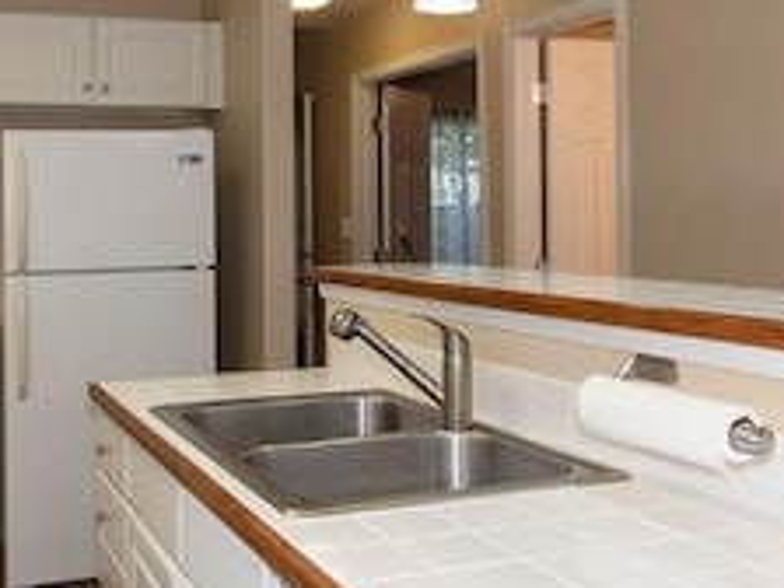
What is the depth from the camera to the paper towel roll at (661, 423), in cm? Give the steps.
Opposite edges: (575, 396), (773, 453)
Actual size across the line of sight ≈ 26.9 cm
Size in pixels = sqrt((773 - 575)^2 + (453 - 396)^2) = 206 px
Focal length ≈ 1040 px
Distance = focal length * actual size / size in pixels = 1040 * 26.9 / 206 = 135.8 cm
